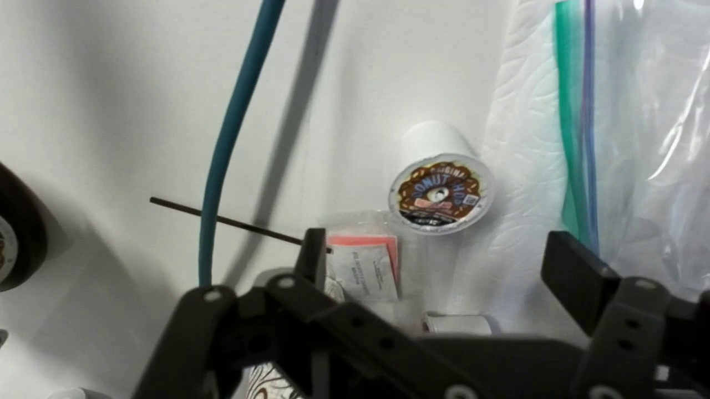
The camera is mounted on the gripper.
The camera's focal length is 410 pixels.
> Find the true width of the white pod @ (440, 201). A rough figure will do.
0.05 metres.
